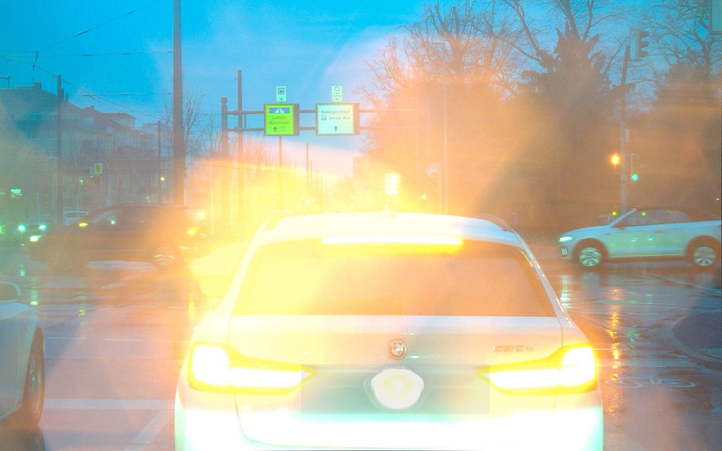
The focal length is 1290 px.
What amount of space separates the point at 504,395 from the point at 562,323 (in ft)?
1.14

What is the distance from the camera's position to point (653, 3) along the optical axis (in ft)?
54.2

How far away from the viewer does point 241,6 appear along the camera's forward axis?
68498 mm

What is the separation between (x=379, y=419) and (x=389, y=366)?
21 cm

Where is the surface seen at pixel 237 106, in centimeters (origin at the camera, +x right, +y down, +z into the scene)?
(-654, -614, 6929)

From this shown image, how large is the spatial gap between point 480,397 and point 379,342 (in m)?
0.44

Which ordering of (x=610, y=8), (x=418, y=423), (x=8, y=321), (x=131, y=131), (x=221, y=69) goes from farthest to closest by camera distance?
(x=221, y=69) → (x=131, y=131) → (x=610, y=8) → (x=8, y=321) → (x=418, y=423)

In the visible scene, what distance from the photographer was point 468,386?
4870mm

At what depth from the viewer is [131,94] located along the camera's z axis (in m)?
48.7

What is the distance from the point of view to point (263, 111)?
69.2m

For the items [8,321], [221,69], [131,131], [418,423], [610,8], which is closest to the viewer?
[418,423]

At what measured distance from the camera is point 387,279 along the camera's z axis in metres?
4.94

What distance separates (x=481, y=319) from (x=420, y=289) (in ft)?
0.86

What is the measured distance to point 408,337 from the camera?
487 cm

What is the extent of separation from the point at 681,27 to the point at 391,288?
1256 cm

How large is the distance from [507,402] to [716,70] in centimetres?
1254

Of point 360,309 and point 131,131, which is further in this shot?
point 131,131

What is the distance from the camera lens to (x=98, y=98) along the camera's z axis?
48.5 metres

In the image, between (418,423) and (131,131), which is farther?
(131,131)

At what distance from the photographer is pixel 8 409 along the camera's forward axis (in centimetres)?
772

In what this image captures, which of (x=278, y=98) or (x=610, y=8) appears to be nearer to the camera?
(x=610, y=8)

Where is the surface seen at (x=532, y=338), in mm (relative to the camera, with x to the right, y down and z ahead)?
(664, 443, 4915)

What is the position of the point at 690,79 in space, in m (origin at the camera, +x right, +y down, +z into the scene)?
(4.26, -1.80, 16.55)
